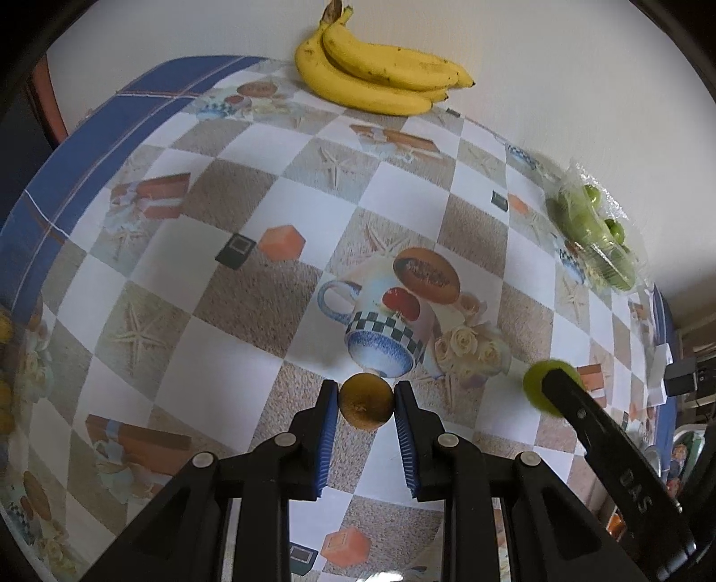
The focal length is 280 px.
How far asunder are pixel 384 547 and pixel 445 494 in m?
0.114

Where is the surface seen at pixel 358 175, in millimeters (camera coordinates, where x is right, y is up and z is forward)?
(-4, 115, 206)

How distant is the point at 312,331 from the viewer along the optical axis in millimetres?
163

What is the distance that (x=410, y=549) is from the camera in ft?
0.427

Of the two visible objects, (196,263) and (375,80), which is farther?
(375,80)

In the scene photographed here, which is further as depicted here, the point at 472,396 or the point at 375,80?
the point at 375,80

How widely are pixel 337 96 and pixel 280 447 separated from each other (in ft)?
1.038

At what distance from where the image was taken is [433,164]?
0.764ft

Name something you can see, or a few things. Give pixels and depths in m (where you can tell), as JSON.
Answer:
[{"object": "clear plastic tray", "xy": [595, 233]}, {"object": "small round brown fruit", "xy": [366, 402], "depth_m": 0.112}]

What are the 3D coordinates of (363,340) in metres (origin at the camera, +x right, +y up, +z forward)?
(0.001, -0.016, 0.168)

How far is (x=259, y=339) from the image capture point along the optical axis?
0.155 meters

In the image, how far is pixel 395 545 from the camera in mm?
130

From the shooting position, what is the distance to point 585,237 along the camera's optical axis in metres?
0.237

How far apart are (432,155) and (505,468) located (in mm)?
272

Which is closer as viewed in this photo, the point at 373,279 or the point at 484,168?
the point at 373,279

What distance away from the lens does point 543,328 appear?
20.4cm

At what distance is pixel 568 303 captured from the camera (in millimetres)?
222

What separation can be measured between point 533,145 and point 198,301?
1.484ft
